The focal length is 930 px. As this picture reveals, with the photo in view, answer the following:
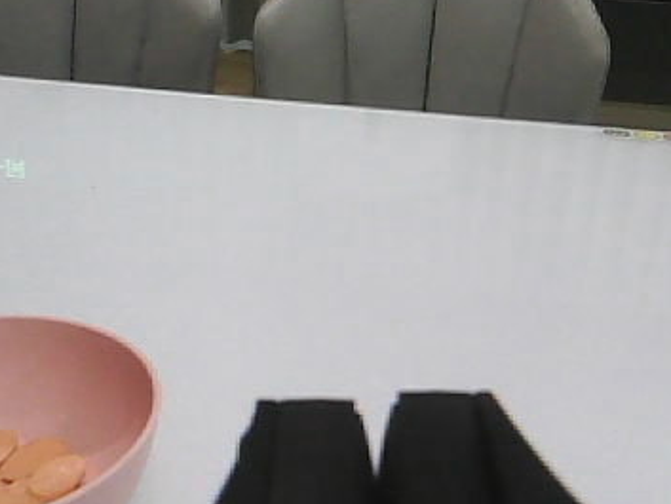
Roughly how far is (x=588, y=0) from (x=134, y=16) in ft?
2.091

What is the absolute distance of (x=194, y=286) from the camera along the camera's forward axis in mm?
560

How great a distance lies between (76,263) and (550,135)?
0.478 metres

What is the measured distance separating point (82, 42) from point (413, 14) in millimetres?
494

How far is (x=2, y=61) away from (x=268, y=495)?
140.8cm

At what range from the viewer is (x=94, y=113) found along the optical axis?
2.789 ft

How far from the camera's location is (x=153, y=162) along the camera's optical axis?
0.743 metres

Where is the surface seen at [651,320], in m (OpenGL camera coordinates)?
(0.188, -0.041, -0.557)

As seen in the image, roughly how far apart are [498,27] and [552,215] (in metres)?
0.645

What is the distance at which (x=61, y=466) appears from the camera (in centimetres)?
37.9

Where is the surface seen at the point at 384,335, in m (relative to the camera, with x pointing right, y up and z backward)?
(0.028, -0.046, -0.523)

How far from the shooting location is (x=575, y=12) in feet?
3.914

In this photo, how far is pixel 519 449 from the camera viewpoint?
0.347 ft

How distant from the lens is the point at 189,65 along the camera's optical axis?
1.285m

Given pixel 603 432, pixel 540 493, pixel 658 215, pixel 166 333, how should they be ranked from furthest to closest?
1. pixel 658 215
2. pixel 166 333
3. pixel 603 432
4. pixel 540 493

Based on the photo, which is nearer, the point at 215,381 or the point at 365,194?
the point at 215,381

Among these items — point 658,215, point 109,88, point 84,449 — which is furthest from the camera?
point 109,88

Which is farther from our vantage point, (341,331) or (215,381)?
(341,331)

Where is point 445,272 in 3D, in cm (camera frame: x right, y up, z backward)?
(7.1, -1.3, -59.9)

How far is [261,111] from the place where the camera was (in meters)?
0.887

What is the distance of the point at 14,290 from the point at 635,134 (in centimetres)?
59.8

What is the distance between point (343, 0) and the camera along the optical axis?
1.286 metres

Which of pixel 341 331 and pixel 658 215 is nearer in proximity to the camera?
pixel 341 331
